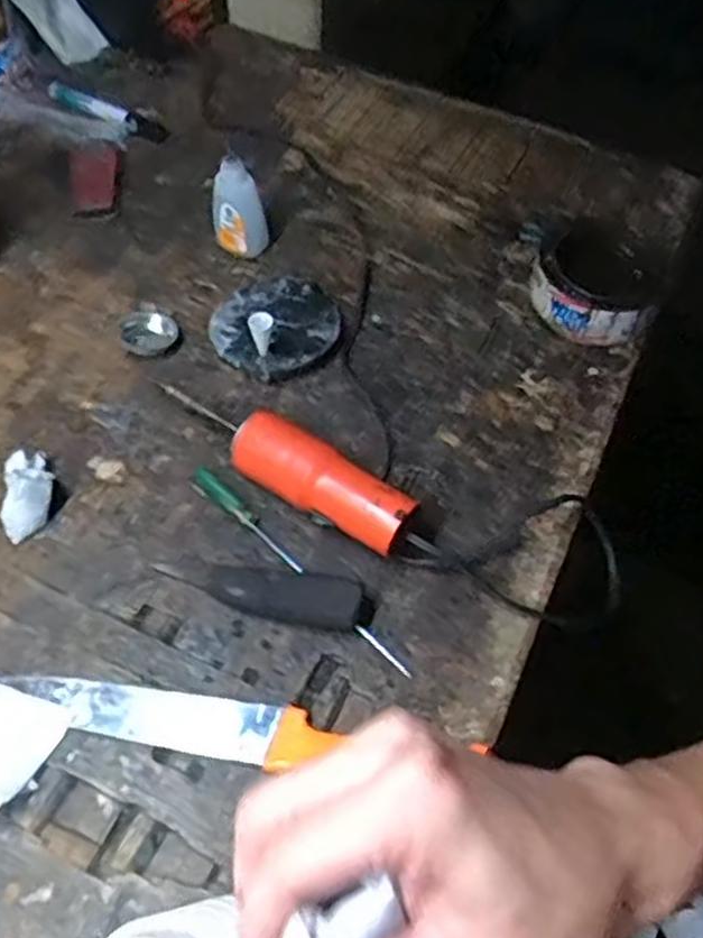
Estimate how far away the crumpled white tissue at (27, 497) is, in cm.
53.0
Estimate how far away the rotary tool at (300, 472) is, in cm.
54.1
